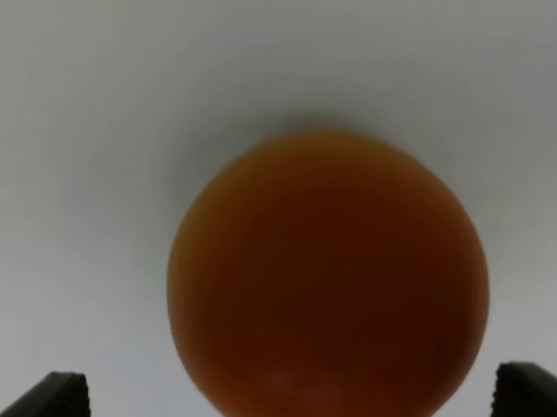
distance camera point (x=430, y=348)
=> 11.5 centimetres
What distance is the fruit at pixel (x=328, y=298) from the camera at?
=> 11.1 centimetres
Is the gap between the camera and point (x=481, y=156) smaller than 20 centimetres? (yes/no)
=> yes
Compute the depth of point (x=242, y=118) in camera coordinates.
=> 14.4 centimetres
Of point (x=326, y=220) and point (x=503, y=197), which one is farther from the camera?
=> point (x=503, y=197)
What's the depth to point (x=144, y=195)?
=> 14.9 centimetres
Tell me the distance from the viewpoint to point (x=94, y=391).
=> 16.7 centimetres
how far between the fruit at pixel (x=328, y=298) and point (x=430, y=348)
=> 2.0 centimetres
